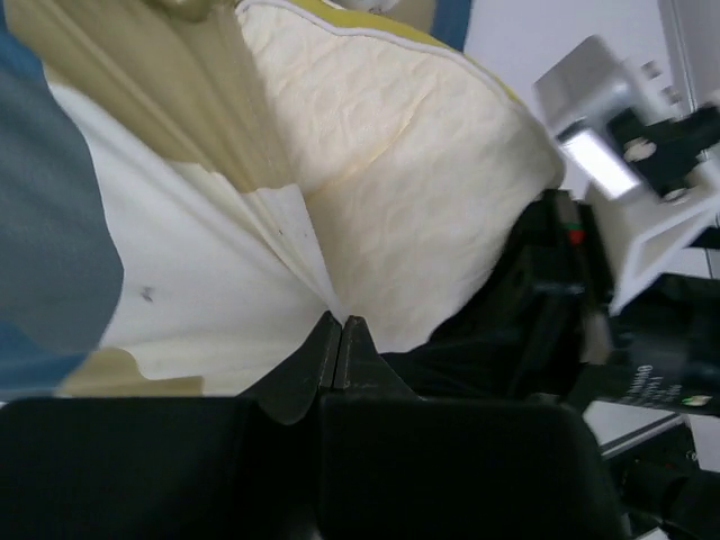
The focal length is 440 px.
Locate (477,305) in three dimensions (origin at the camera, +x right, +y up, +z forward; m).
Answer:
(0.052, -0.014, 0.196)

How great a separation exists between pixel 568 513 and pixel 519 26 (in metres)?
0.591

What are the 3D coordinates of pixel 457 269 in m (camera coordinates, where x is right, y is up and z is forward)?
(0.046, 0.002, 0.209)

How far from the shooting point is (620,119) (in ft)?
0.404

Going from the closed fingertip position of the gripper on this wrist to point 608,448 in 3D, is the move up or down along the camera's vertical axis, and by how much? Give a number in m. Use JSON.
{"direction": "down", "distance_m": 0.204}

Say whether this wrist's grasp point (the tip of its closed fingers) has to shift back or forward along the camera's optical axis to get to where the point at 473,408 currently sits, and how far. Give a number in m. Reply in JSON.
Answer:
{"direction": "back", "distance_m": 0.116}

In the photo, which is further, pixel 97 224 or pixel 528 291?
pixel 97 224

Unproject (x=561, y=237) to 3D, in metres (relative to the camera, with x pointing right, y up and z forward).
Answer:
(0.077, 0.014, 0.168)

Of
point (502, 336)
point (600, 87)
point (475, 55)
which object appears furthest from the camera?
point (475, 55)

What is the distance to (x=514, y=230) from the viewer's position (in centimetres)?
18.9

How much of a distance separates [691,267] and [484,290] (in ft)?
1.803

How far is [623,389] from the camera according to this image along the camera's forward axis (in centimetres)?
16.9

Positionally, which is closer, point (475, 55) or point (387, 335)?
point (387, 335)

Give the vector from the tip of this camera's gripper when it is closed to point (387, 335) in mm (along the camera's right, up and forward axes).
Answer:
(20, -14, 71)

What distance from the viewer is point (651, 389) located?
0.169 meters

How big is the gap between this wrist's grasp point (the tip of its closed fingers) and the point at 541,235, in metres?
0.089

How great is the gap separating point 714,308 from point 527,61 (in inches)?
17.22

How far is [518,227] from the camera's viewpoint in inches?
7.31

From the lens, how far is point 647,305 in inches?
6.53

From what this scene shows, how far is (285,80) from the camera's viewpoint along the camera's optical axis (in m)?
0.239

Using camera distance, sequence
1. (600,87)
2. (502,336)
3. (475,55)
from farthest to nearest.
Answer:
(475,55) > (502,336) > (600,87)

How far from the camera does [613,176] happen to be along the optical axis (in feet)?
0.433

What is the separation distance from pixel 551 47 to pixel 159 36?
0.459 meters

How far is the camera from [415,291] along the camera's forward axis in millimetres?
218

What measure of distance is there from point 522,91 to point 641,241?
1.406 feet

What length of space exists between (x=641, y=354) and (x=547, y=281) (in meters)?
0.046

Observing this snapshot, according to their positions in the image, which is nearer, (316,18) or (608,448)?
(316,18)
